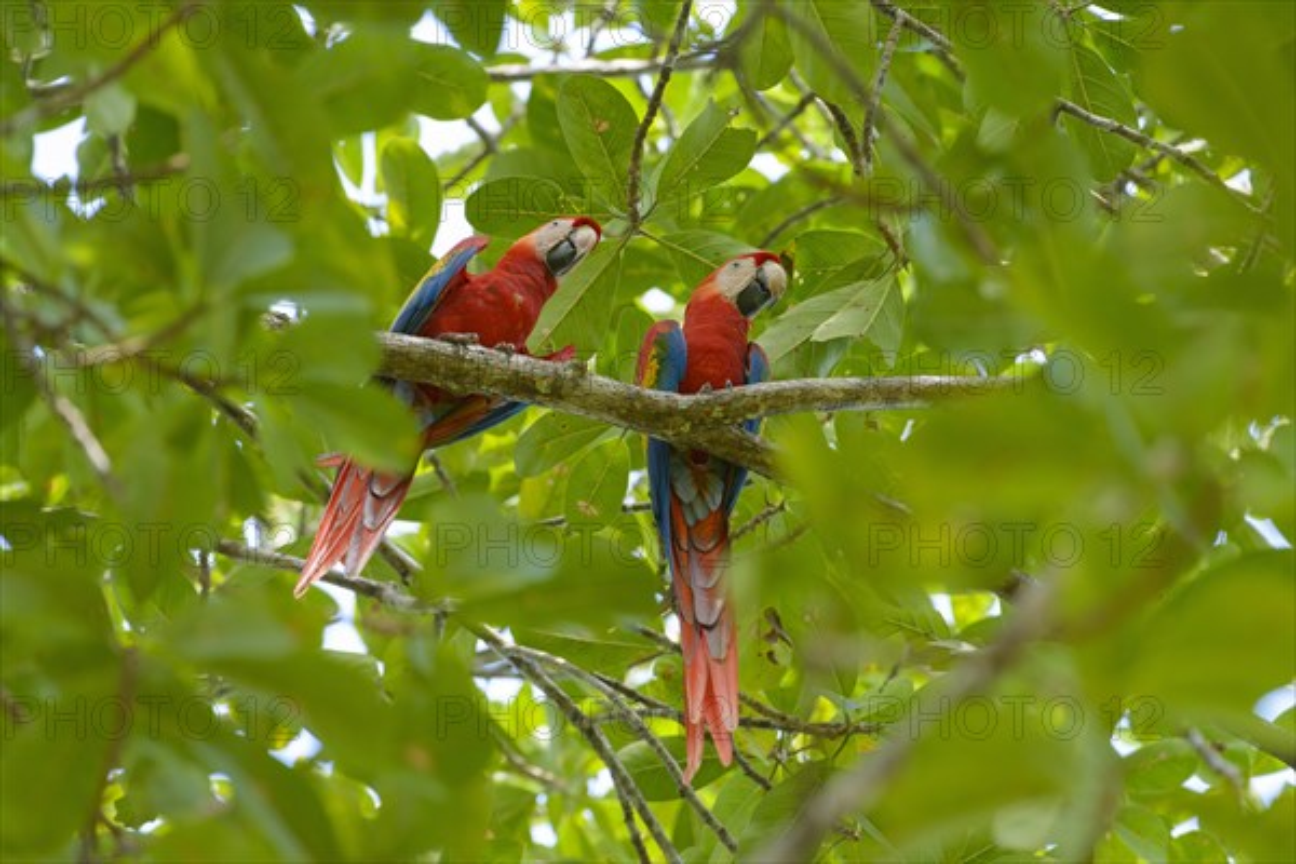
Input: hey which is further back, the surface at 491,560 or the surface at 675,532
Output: the surface at 675,532
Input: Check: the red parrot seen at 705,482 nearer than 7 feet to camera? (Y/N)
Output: N
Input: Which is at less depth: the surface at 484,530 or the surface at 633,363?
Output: the surface at 484,530
